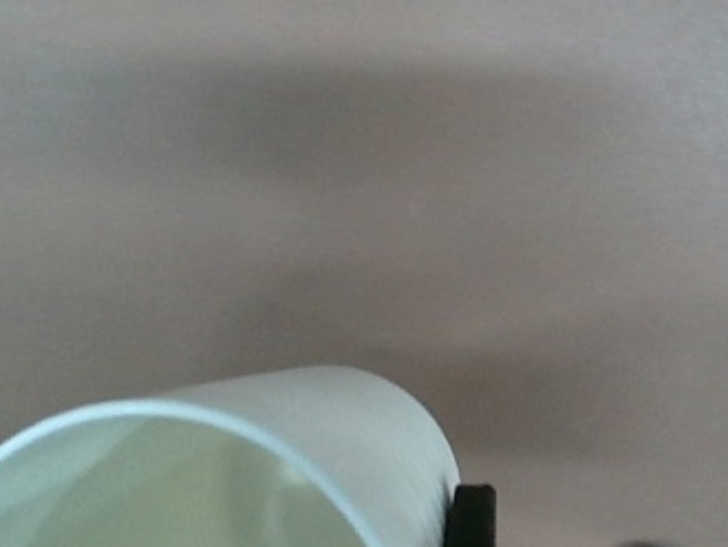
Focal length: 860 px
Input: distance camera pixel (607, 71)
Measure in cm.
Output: Close to 21.1 cm.
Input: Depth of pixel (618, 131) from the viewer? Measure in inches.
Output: It's about 8.4 in away.
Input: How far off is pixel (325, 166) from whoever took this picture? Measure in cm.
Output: Depth: 23.2 cm.
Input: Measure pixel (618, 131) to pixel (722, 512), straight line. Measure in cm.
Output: 10.9 cm or so.
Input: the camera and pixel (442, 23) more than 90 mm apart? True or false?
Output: True.
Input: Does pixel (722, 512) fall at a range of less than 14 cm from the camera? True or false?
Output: False.
